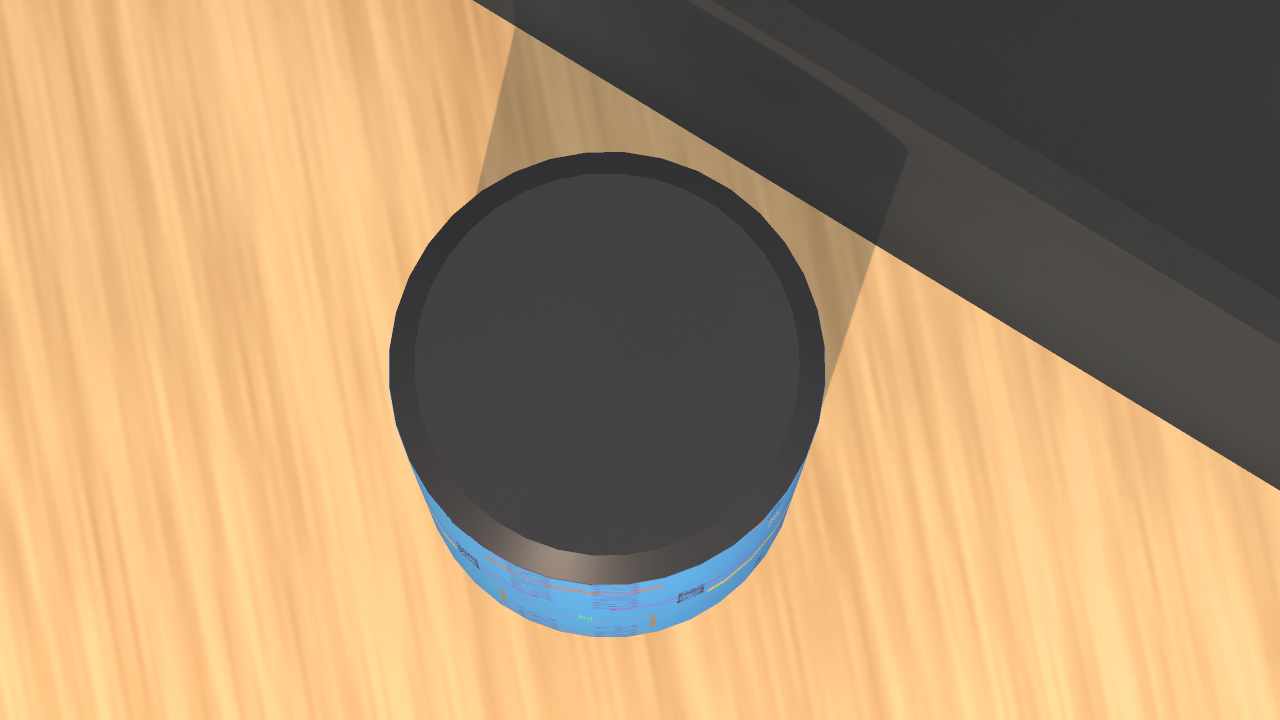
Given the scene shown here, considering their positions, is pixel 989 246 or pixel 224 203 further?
pixel 224 203

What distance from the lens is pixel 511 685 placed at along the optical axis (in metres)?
0.830

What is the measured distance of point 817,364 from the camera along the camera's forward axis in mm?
717

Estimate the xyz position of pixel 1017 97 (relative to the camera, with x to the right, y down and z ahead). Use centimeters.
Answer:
(6.7, -4.6, 84.0)

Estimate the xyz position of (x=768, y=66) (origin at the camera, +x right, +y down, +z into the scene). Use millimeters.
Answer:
(20, -46, 746)

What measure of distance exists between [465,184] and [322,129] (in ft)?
0.089

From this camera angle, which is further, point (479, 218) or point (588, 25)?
point (588, 25)

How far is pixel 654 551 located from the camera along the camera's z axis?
2.332 feet

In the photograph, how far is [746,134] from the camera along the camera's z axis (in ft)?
2.664

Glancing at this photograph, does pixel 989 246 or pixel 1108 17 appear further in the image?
pixel 1108 17

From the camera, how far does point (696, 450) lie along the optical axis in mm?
712

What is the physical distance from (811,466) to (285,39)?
0.120m

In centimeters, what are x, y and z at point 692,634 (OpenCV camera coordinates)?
(0.9, 4.8, 83.1)

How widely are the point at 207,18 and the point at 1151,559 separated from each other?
192mm

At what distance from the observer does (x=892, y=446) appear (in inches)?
32.89

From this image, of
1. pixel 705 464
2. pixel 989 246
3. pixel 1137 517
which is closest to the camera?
pixel 705 464

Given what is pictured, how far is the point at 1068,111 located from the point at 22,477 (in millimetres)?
195

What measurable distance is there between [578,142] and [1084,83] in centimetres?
9.0

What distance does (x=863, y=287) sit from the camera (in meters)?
0.839

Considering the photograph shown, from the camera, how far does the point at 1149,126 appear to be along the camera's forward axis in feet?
2.755

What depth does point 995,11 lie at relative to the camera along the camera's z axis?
0.842 metres

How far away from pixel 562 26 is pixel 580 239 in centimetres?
10.9

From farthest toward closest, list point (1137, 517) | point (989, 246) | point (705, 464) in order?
point (1137, 517), point (989, 246), point (705, 464)
